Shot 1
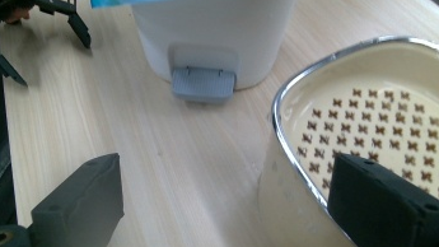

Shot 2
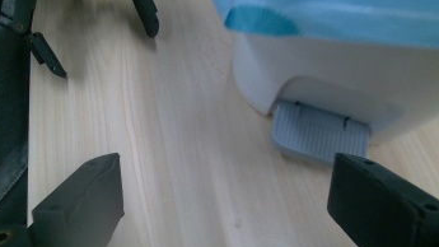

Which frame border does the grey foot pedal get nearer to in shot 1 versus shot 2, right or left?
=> Left
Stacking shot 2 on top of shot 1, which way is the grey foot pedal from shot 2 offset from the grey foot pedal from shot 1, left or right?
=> Right
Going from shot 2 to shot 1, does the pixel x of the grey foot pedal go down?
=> Yes
